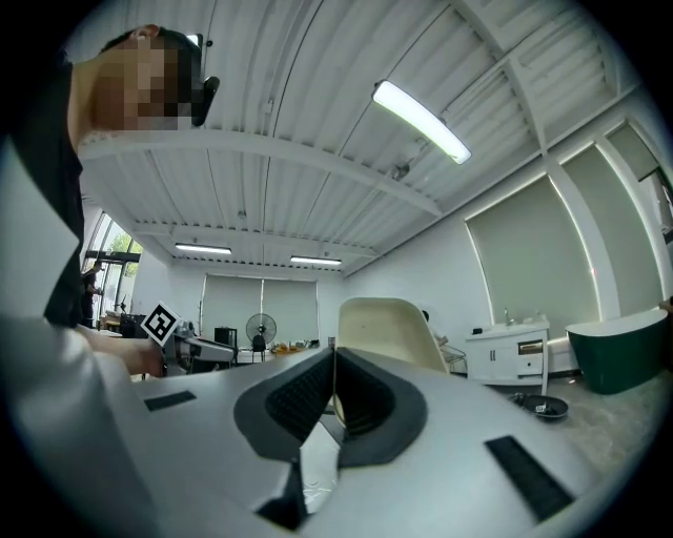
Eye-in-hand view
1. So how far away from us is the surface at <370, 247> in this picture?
About 162.9 inches.
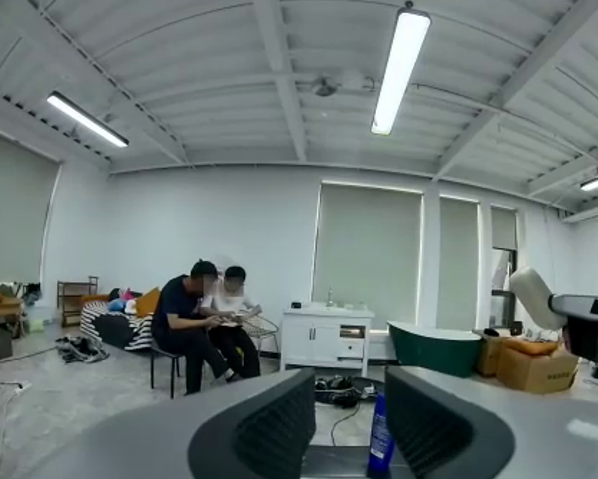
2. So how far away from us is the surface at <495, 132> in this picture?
About 70.7 inches.
